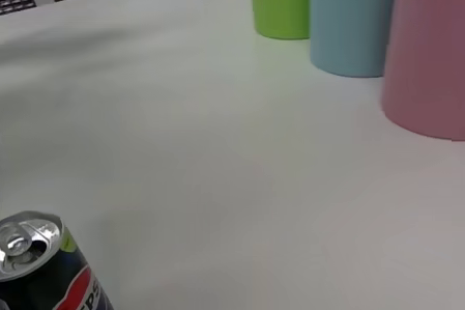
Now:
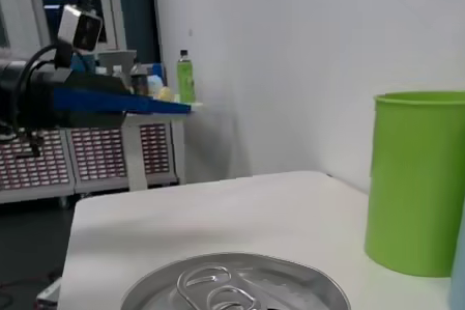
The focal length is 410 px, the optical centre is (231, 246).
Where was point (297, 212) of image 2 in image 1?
[199, 3]
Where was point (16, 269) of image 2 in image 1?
out of view
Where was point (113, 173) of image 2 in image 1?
[20, 6]
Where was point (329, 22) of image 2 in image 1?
out of view
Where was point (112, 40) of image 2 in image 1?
out of view
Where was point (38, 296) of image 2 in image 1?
out of view
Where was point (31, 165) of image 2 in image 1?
out of view
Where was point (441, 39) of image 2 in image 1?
out of view
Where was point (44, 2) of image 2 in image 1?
out of view
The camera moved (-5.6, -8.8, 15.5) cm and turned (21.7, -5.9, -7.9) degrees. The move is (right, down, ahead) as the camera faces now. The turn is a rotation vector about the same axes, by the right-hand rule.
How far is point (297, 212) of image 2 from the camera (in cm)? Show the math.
Same point in image 1: (199, 3)
Lens distortion: small
Without the rotation = (199, 3) rotated by (-21.7, 5.9, 7.9) degrees = (262, 182)
Parallax in x = 262 - 297 = -35 px
Pixels from centre = 262 - 231 = 31 px
Depth = (focal length × move right - pixels from centre × move ahead) / parallax = (410 × (-5.6) - 31 × 15.5) / (-35) = (-2296 - 480.5) / (-35) = -2776.5 / (-35) = 79.3 cm
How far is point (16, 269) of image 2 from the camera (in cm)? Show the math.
Same point in image 1: out of view, so can't triangulate
Depth ≈ 243.2 cm
